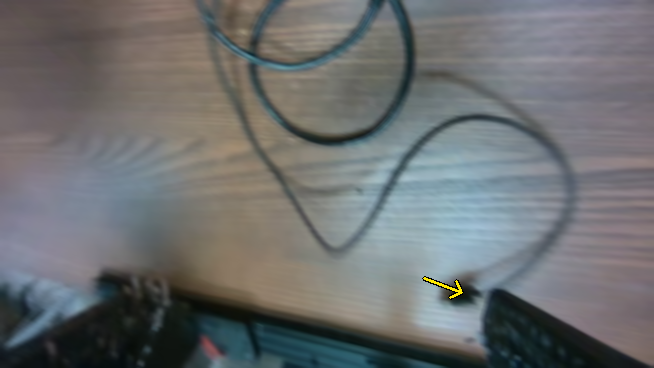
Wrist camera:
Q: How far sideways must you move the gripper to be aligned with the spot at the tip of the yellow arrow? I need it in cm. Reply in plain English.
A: Probably 11.4 centimetres to the right.
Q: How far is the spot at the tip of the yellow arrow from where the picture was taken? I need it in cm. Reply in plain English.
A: About 27.5 centimetres from the camera.
